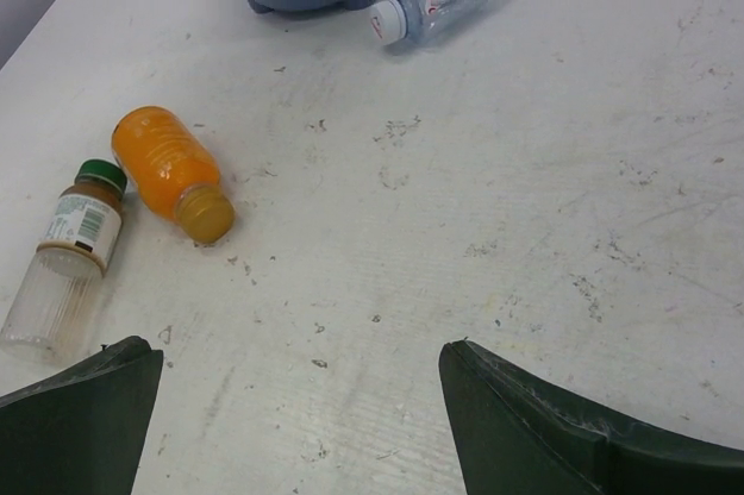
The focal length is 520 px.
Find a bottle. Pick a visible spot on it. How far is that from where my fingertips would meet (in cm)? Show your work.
Where the fingertips would meet: pixel (297, 348), depth ≈ 14.9 cm
Bottle: pixel (169, 165), depth ≈ 37.8 cm
Forward = object depth - fingertip depth = 37.8 - 14.9 = 22.9 cm
Right of the fingertips ≈ -9.8 cm
Down from the fingertips ≈ -10.5 cm
Distance = √(forward² + right² + down²) = √(22.9² + (-9.8)² + (-10.5)²) = 27.0 cm
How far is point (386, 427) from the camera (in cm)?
28.8
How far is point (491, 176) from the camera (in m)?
0.35
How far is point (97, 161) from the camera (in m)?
0.43
